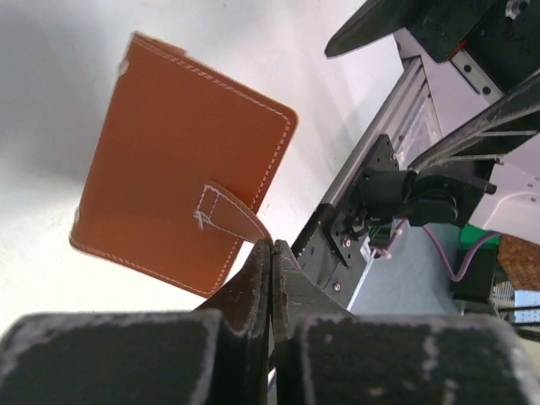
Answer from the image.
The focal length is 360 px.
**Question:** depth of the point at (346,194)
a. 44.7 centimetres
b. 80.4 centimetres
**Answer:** a.

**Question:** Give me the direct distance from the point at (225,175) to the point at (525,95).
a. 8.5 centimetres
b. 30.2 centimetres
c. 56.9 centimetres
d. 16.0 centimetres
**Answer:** d.

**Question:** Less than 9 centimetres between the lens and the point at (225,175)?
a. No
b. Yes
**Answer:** a.

